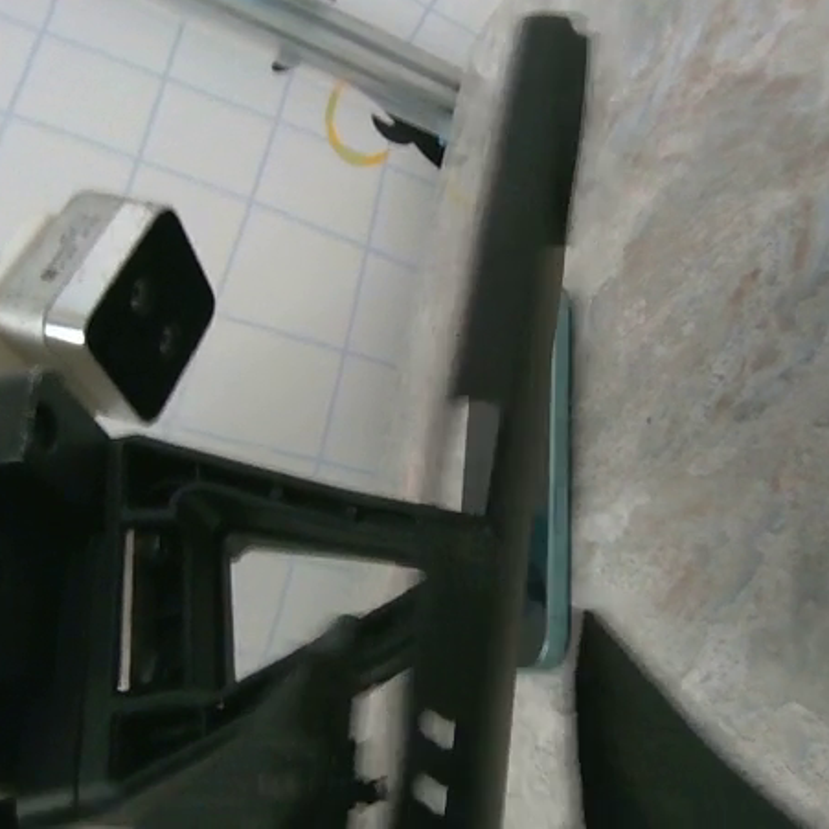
- Does the end effector need a leftward or rightward shift to align with the teal-edged slab located at column 552, row 480? Reply in plain English.
- That's right.
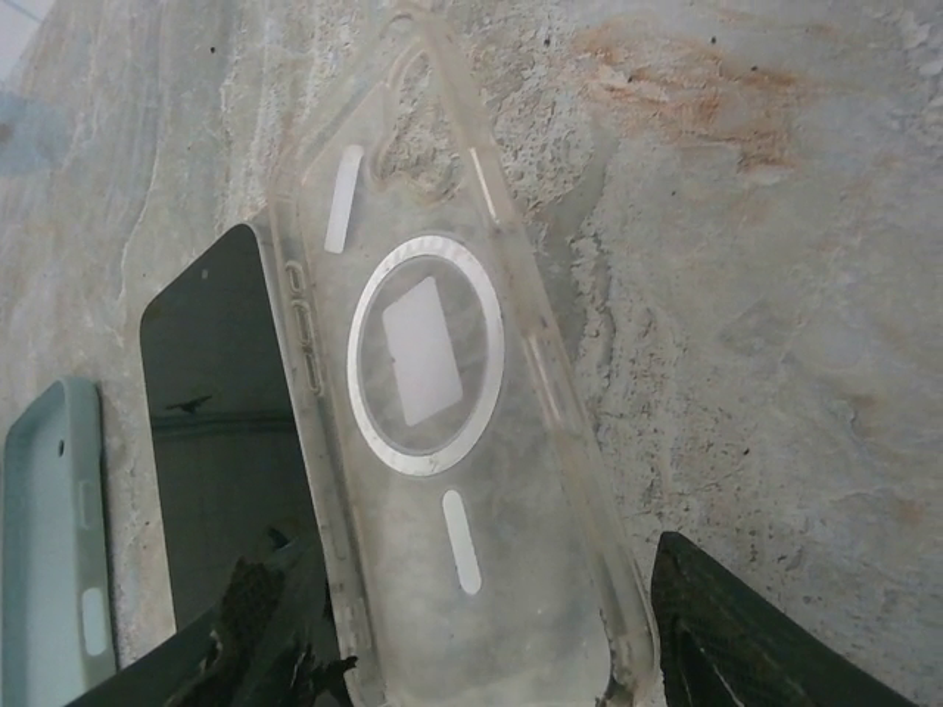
- Does the end effector need a leftward or rightward shift to align with the phone located at column 221, row 427? Reply in plain English.
- That's left.
